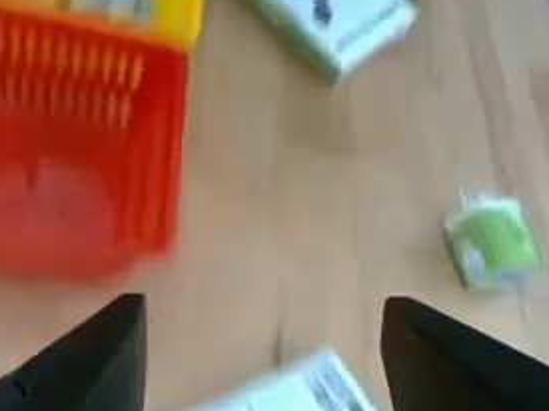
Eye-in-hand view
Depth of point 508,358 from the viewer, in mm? 84 mm
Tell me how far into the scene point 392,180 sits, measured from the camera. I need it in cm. 37.6 cm
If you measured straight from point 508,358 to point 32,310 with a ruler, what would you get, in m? 0.214 m
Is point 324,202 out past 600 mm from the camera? nope
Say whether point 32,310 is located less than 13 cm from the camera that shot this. nope
